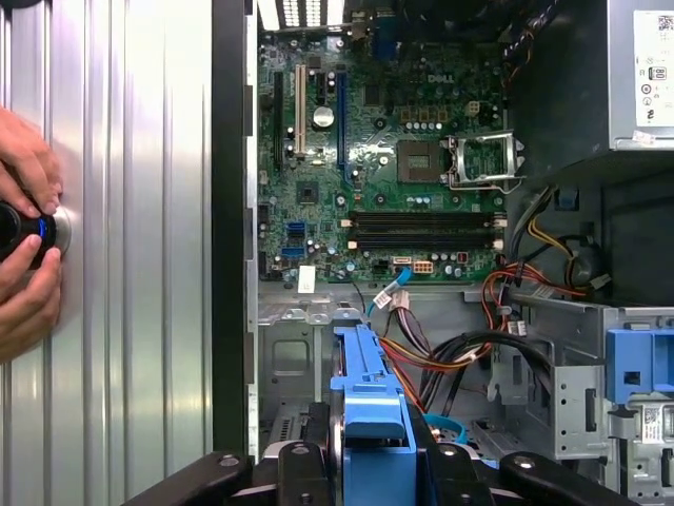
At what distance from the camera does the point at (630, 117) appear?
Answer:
The camera is 0.28m from the point at (630, 117).
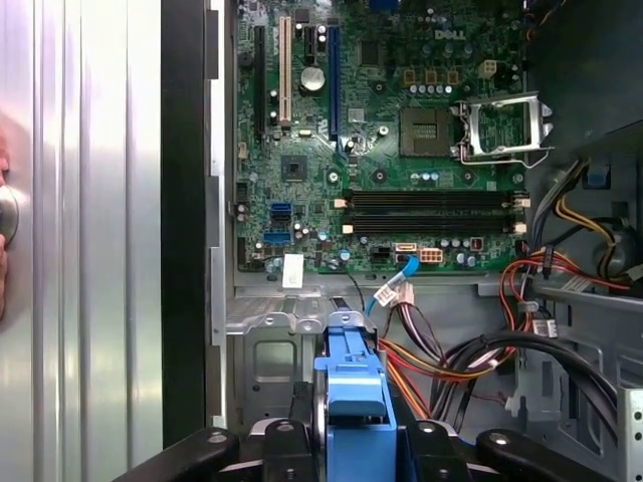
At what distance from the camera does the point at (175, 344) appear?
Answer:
The camera is 0.17m from the point at (175, 344).
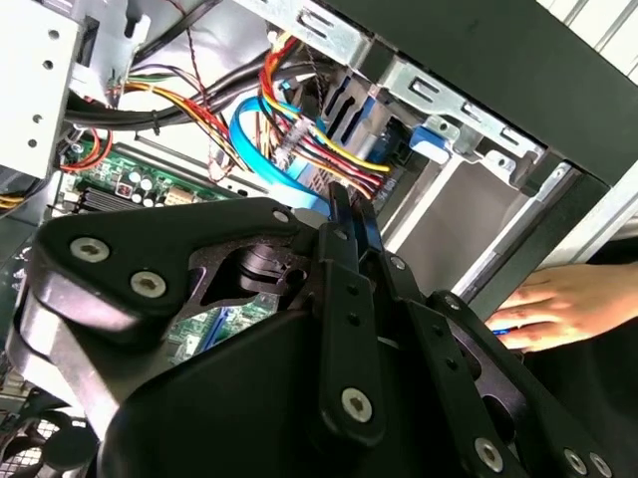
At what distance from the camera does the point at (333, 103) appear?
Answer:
The camera is 0.26m from the point at (333, 103).
